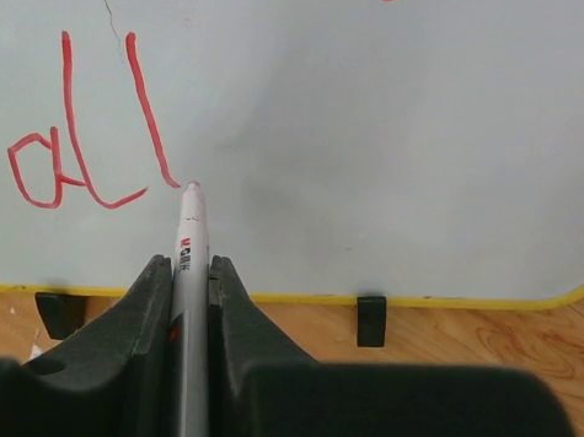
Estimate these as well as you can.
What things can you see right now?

Whiteboard, marker, red writing, black blocks, gripper fingers

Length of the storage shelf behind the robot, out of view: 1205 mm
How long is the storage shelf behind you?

1205 mm

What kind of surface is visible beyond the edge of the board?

A brown wood-look surface

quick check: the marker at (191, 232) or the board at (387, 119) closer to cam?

The marker, it seems.

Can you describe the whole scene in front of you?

My dark gripper is holding a white marker upright against a whiteboard with a yellow edge. Red handwritten letters, which look like 'all', are on the left part of the board. Below the board there is a wood-look surface and a couple of black blocks at the board's edge.

